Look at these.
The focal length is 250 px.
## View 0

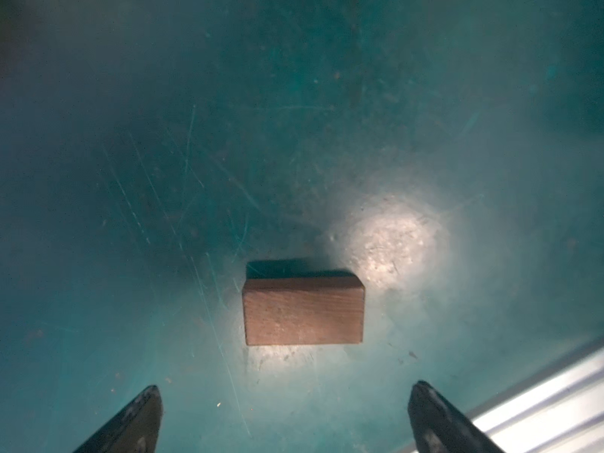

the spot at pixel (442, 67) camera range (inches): 4.7
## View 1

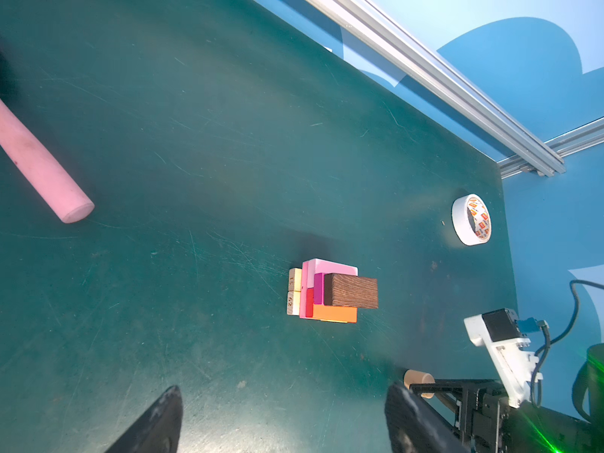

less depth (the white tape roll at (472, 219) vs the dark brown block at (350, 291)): dark brown block
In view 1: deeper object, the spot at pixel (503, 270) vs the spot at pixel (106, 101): spot at pixel (503, 270)
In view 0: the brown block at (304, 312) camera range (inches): 4.9
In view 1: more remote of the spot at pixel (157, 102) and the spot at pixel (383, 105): spot at pixel (383, 105)
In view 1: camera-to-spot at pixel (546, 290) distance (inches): 22.4
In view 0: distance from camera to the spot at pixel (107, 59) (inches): 4.4
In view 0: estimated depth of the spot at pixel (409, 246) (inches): 5.3
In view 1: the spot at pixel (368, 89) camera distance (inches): 18.2
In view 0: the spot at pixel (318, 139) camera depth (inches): 4.8
